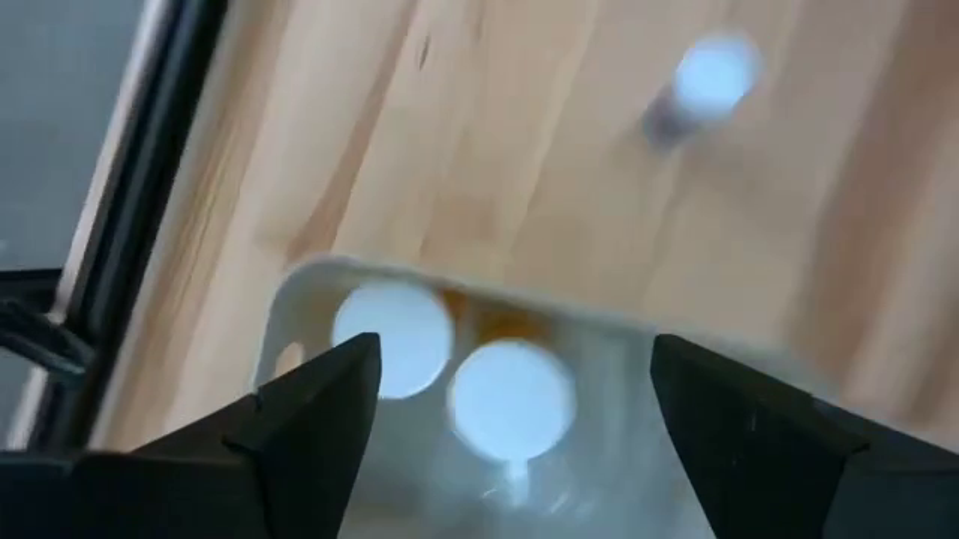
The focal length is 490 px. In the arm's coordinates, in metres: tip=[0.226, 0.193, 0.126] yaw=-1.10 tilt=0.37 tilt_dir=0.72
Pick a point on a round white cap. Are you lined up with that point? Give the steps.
Round white cap: pixel (511, 397)
Going straight down, the gripper lands at: (529, 313)
Error right in the picture ≈ -0.006 m
Error up in the picture ≈ -0.028 m
Picture right, in the arm's axes = (cos(yaw), sin(yaw)) = (cos(-1.10), sin(-1.10)) = (0.454, -0.891)
Picture up, in the arm's axes = (-sin(yaw), cos(yaw)) = (0.891, 0.454)
Move = error right × picture right + error up × picture up = -0.006 × (0.454, -0.891) + (-0.028) × (0.891, 0.454) = (-0.028, -0.007) m
Goal = tip + move = (0.226, 0.193) + (-0.028, -0.007) = (0.198, 0.186) m
Length of the move = √((-0.028)² + (-0.007)²) = 0.029 m
Lined up (within 0.02 m)? 0.029 ≥ 0.02, so no
